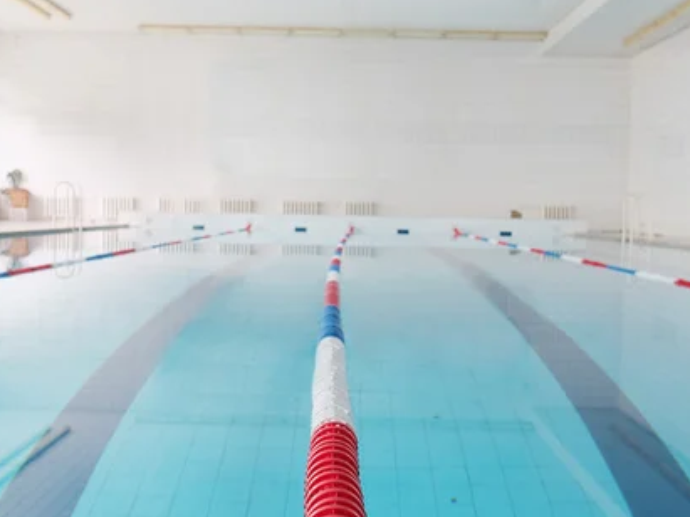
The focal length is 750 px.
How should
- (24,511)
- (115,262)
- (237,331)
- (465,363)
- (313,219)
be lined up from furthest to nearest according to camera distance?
(313,219), (115,262), (237,331), (465,363), (24,511)

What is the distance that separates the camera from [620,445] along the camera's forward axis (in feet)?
6.86

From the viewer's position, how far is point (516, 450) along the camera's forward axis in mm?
2033

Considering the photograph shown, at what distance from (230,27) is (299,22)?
1.26m

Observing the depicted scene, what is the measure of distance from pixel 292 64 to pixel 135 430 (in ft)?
39.8

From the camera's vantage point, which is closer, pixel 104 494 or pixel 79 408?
pixel 104 494

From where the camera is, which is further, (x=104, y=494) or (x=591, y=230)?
(x=591, y=230)

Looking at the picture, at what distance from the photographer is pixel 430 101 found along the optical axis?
45.0 ft

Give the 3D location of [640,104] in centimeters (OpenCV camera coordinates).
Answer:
(517, -269, 1328)

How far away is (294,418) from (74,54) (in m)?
13.0

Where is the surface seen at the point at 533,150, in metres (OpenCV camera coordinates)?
(3.43, -1.98, 13.80)

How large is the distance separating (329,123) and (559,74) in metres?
4.25

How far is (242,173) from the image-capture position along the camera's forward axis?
541 inches

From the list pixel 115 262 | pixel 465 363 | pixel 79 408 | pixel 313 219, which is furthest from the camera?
pixel 313 219

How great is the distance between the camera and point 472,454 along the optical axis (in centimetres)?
201

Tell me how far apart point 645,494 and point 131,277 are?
15.1ft

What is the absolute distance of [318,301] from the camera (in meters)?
4.62

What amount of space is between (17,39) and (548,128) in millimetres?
9748

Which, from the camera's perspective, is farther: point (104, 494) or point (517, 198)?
point (517, 198)

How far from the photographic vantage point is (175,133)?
538 inches

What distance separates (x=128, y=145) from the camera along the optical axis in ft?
44.9

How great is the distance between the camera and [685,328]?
3891 millimetres

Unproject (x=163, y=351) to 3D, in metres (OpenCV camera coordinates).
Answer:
(-0.78, 0.40, 3.19)
